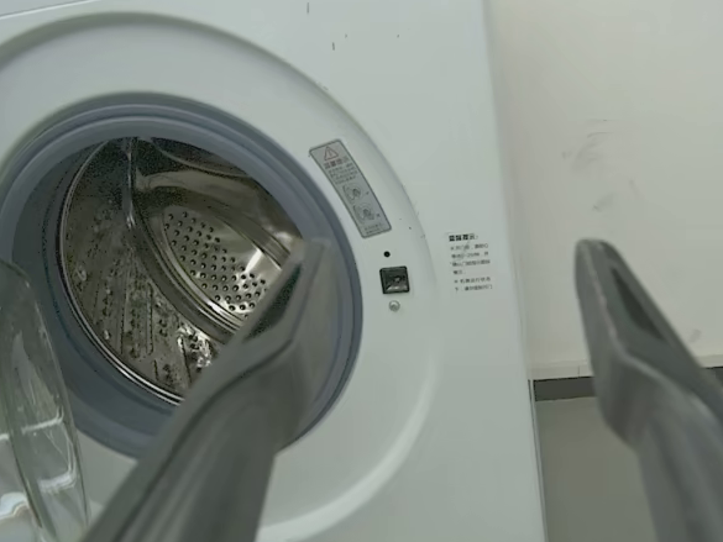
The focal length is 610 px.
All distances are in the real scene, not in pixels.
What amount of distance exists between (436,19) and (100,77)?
0.271 m

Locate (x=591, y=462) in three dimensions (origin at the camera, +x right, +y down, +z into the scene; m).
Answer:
(0.364, 0.306, 0.957)

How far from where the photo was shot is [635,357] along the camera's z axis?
0.273 feet

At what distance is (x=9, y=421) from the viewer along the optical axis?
0.396 meters

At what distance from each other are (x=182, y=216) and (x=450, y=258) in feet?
1.902

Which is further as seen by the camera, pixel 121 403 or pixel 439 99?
pixel 121 403

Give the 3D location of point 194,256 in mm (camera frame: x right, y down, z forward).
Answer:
(-247, -24, 949)

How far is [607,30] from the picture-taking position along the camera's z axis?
2.961 ft

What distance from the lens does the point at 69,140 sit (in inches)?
20.71

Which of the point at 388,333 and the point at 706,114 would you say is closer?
the point at 388,333

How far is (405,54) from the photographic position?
0.419m

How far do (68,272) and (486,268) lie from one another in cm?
44.0

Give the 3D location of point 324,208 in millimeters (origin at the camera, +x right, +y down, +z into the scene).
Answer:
(-30, -51, 495)

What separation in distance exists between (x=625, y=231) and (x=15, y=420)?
2.965 ft

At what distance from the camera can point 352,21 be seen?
420 millimetres

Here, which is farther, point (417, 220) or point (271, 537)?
point (271, 537)

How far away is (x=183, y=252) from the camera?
951 mm

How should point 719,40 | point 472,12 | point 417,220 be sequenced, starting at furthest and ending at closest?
point 719,40 > point 417,220 > point 472,12

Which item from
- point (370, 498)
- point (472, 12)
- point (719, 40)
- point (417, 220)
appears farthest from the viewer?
point (719, 40)

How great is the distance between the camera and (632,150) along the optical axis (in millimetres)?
956

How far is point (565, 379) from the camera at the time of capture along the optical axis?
3.602 ft

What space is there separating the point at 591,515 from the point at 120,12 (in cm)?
83.6

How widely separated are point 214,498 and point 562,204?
3.320ft
